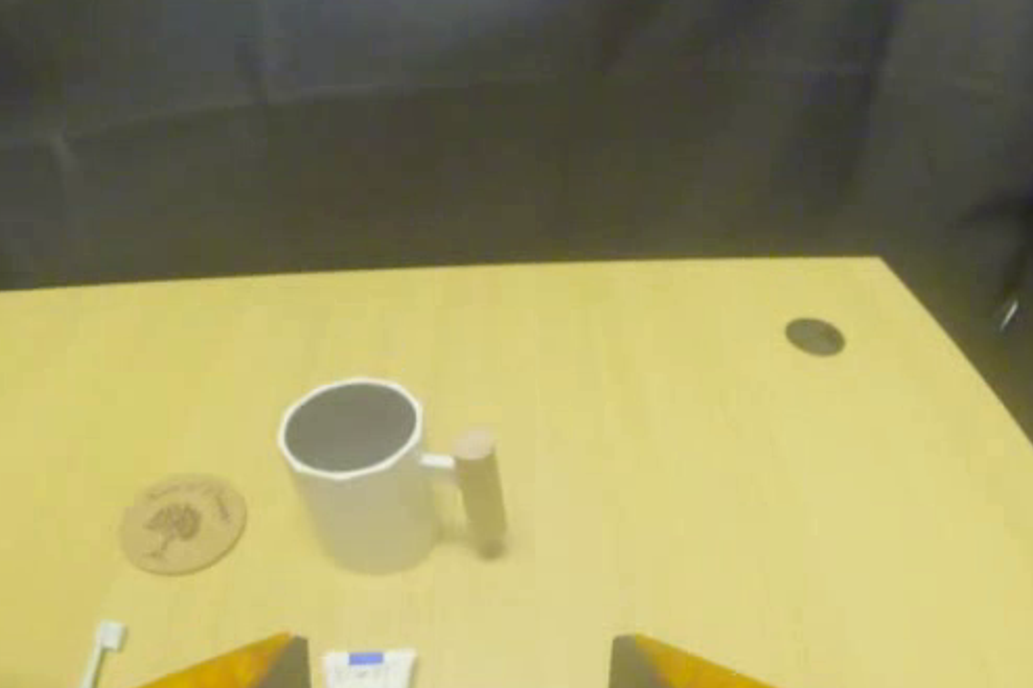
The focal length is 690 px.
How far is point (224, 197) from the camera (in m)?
0.707
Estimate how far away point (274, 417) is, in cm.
49.4
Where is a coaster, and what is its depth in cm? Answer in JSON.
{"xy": [185, 523], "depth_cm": 41.0}
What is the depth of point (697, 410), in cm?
46.2
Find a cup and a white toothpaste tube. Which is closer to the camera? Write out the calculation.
Cup: pixel (352, 423), depth ≈ 37.1 cm
White toothpaste tube: pixel (371, 674), depth ≈ 31.8 cm
Compare the depths: 31.8 < 37.1
Closer to the camera: white toothpaste tube
